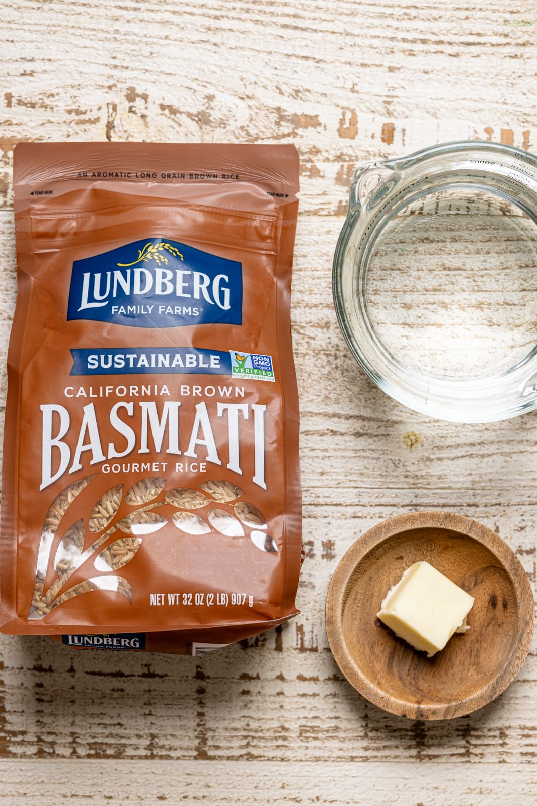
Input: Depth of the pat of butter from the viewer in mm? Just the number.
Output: 526
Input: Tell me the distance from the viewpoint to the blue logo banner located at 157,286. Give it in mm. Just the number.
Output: 514
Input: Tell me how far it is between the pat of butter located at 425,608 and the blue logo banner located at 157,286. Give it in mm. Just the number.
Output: 218
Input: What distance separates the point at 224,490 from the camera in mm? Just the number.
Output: 509
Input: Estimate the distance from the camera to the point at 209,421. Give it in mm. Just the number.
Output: 511
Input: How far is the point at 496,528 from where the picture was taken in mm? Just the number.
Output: 556
